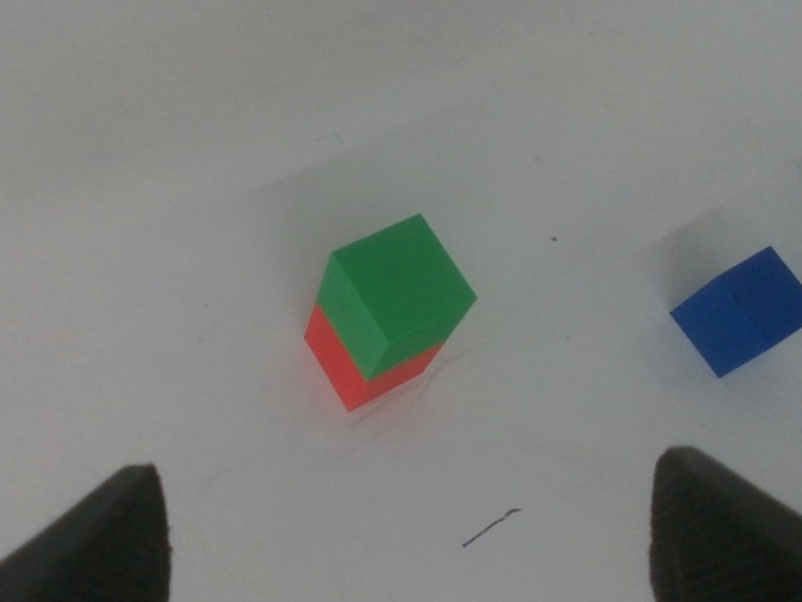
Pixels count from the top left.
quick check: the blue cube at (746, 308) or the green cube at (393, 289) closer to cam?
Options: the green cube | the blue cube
the green cube
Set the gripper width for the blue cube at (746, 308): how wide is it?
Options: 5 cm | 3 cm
5 cm
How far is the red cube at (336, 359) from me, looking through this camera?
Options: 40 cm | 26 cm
40 cm
